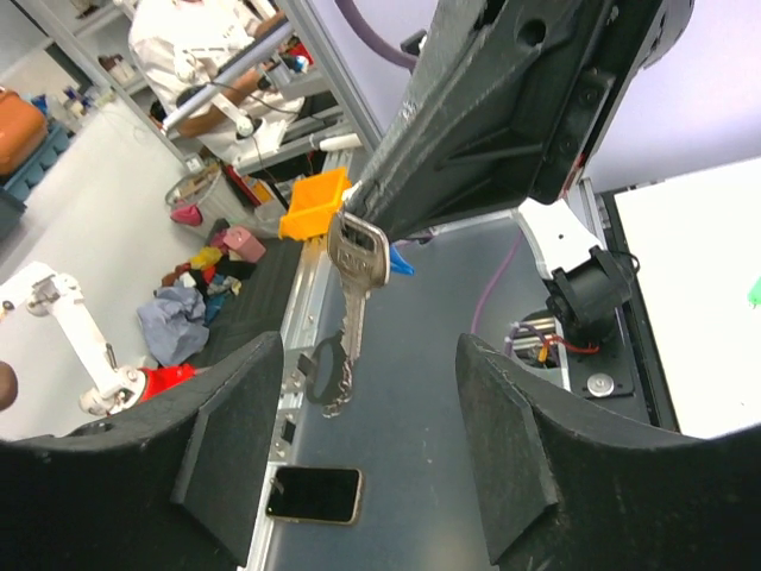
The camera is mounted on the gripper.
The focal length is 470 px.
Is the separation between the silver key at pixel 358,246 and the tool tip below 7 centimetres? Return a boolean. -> true
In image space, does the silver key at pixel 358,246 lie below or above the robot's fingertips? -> above
